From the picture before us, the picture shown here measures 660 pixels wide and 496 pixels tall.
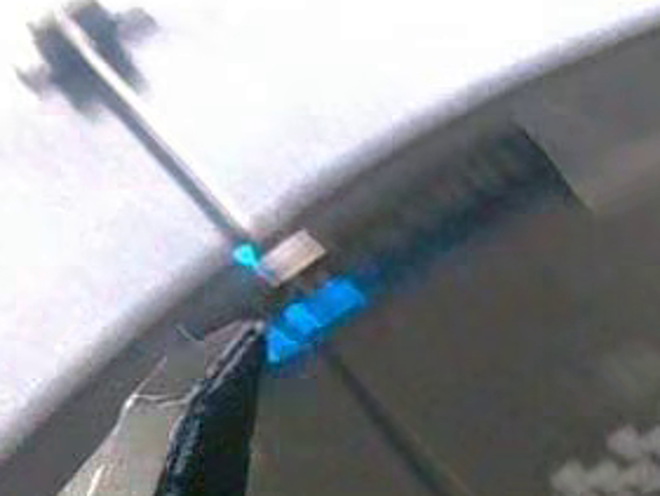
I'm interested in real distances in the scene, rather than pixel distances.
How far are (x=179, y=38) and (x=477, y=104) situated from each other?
0.249 meters

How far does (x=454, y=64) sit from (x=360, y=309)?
24.7 centimetres

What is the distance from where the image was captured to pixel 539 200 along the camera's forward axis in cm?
34.9

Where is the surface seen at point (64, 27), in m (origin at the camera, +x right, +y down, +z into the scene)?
(-0.151, -0.127, 0.545)

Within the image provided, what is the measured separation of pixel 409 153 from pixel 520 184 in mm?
43

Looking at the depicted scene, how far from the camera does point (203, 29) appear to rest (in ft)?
1.805

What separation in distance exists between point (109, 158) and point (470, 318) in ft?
0.886

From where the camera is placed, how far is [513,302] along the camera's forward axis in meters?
0.343

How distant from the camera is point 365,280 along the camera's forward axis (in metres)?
0.344

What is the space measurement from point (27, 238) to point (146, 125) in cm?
9.0

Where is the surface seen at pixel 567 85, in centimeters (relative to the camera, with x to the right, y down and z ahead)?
(9.1, -6.3, 35.7)

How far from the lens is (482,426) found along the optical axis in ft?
1.105

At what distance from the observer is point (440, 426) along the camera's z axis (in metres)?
0.337

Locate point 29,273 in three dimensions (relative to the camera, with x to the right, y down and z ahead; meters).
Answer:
(-0.162, 0.013, 0.523)

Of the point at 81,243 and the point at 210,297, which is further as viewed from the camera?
the point at 81,243

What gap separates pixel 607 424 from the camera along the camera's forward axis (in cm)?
33.7

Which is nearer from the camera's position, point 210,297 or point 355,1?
point 210,297

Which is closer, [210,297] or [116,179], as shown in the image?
[210,297]

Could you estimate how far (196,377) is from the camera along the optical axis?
0.093m

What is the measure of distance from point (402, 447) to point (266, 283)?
0.250 ft

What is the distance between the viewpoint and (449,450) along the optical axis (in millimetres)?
336
